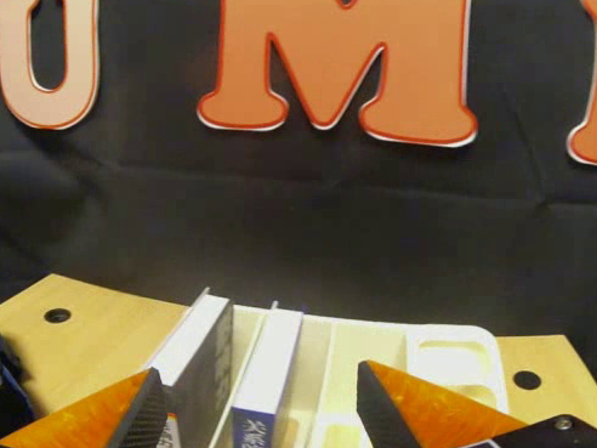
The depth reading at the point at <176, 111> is 47 cm.
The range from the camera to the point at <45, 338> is 55 cm.
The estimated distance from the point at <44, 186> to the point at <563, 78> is 84 cm.
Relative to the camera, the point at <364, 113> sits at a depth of 44 cm.
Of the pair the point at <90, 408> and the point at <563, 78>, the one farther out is the point at <563, 78>.
